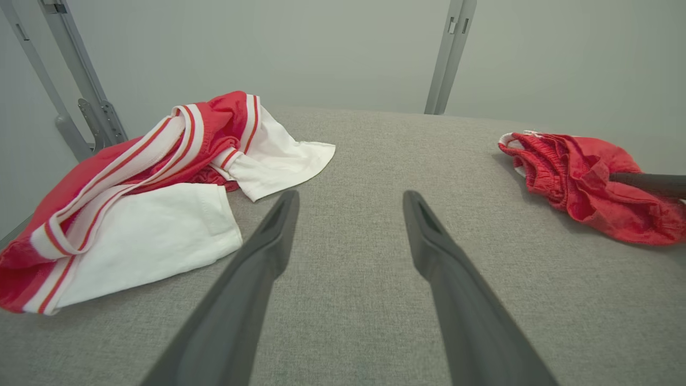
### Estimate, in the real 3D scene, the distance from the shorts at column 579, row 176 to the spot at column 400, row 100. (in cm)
About 58.4 centimeters, straight-line.

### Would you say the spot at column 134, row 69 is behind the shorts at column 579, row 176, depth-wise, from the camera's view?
Yes

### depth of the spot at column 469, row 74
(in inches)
I'd estimate 29.0 inches.

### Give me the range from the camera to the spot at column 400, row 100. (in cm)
It's roughly 77.5 centimeters from the lens.

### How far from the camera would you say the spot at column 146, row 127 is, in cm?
It's about 83.6 centimeters away.

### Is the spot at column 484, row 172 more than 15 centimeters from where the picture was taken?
Yes

